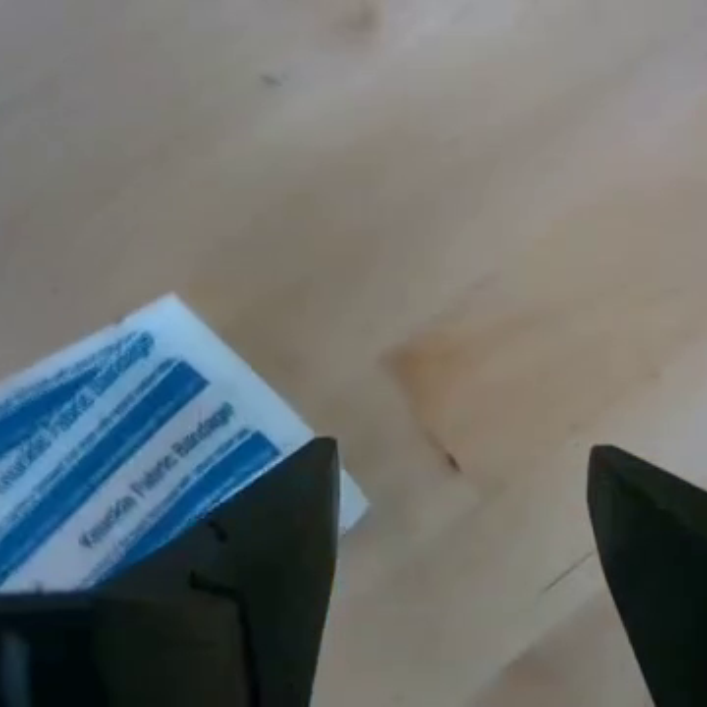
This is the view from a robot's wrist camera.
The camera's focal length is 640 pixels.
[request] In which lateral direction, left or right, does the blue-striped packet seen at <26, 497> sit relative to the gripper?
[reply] Left.
